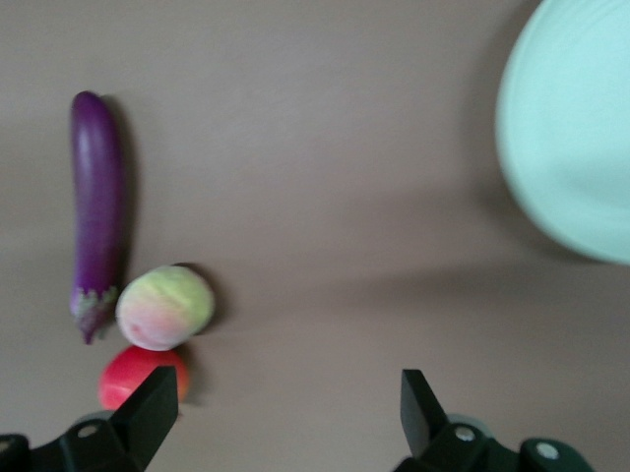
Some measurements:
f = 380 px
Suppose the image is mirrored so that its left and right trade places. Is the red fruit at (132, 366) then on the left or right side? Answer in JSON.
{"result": "right"}
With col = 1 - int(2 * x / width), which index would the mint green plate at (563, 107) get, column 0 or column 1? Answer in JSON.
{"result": "column 0"}
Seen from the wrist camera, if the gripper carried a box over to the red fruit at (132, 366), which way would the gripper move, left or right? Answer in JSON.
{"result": "left"}
